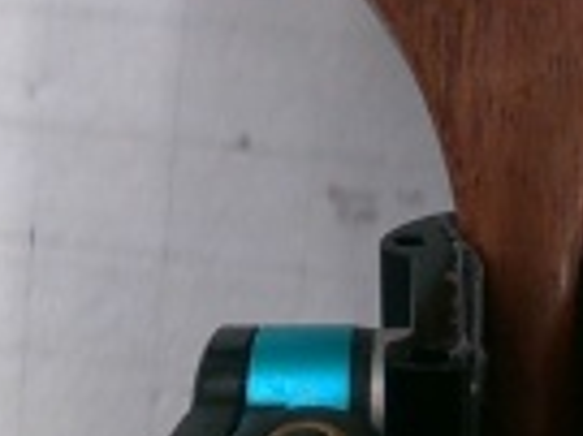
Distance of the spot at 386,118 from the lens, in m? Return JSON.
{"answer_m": 0.156}

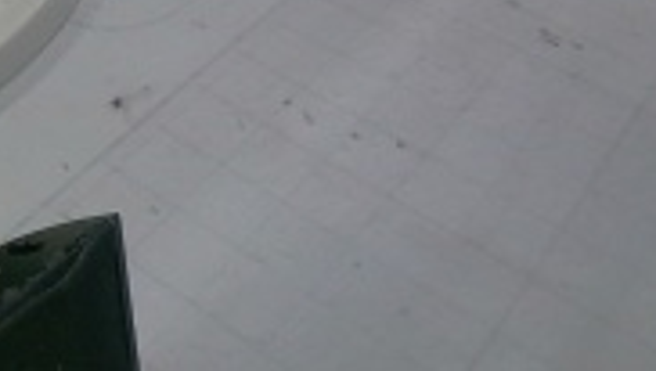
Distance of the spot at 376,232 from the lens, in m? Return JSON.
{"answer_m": 0.225}

